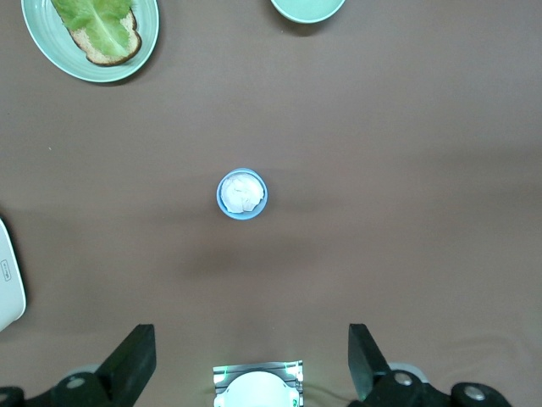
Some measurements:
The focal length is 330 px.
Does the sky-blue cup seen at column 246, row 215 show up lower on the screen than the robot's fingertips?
No
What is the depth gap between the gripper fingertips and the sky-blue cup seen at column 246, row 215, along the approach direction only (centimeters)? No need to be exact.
37 cm
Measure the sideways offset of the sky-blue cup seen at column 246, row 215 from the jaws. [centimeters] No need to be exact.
Left 4 cm
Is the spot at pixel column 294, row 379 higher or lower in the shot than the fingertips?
Lower
